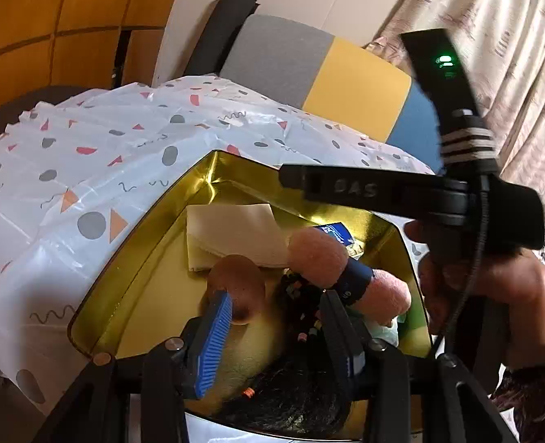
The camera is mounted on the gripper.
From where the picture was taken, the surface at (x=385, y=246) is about 33.4 cm away.
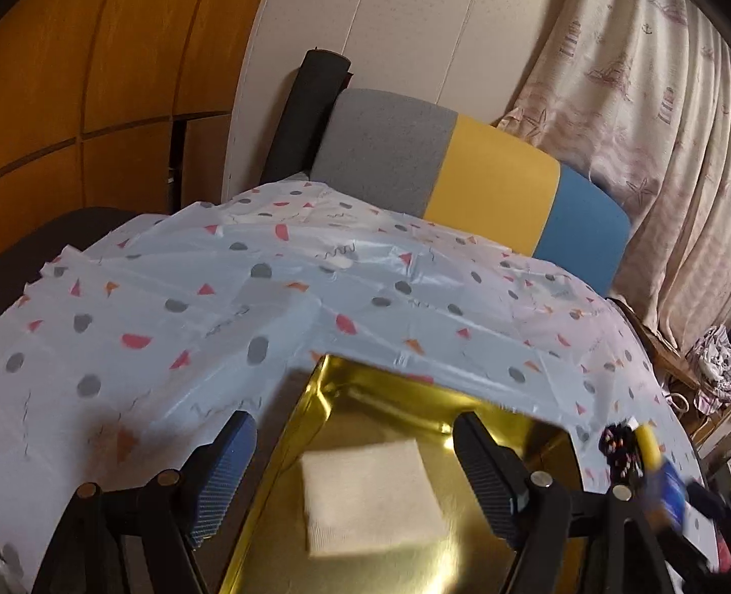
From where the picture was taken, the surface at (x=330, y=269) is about 47.1 cm away.
